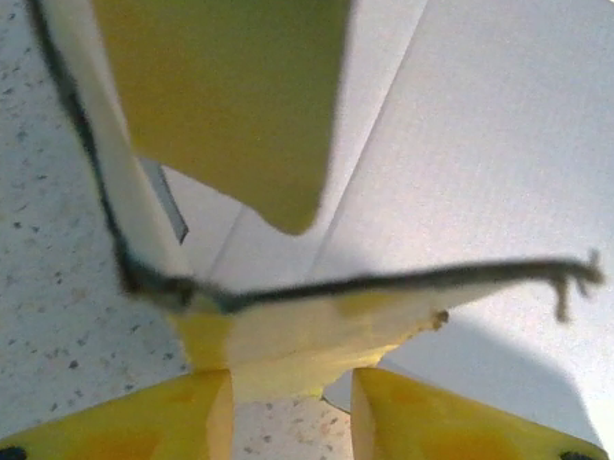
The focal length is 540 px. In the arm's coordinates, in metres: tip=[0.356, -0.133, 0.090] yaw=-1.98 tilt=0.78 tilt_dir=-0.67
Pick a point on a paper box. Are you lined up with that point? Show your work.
Paper box: at (514, 102)
Where the gripper would land if lowered straight down: (231, 377)
Gap right in the image: about 0.111 m
Gap up in the image: about 0.105 m
Image right, in the arm's axes = (cos(yaw), sin(yaw)) = (cos(-1.98), sin(-1.98)) = (-0.398, -0.917)
Image up, in the arm's axes = (-sin(yaw), cos(yaw)) = (0.917, -0.398)
Move = gap right * image right + gap up * image up = 0.111 * (-0.398, -0.917) + 0.105 * (0.917, -0.398) = (0.052, -0.144) m
Target = tip + move = (0.356, -0.133) + (0.052, -0.144) = (0.408, -0.277) m
Distance to move = sqrt(0.052^2 + (-0.144)^2) = 0.153 m
Lined up (within 0.02 m)? 0.153 >= 0.02, so no
